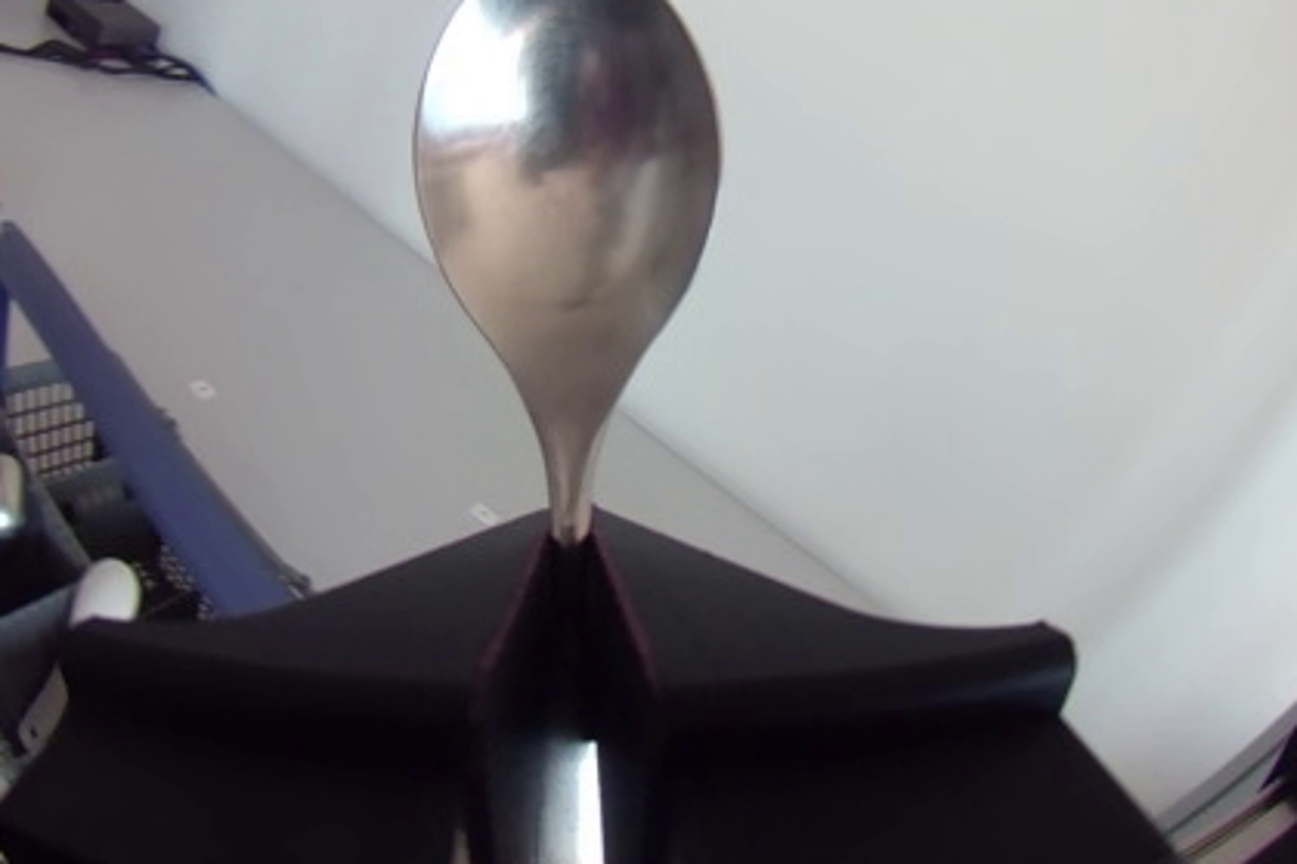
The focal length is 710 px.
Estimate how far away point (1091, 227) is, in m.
0.536
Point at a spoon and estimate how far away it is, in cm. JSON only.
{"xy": [568, 156], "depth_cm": 8.6}
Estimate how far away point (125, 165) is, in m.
0.640
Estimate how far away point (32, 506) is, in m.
0.219
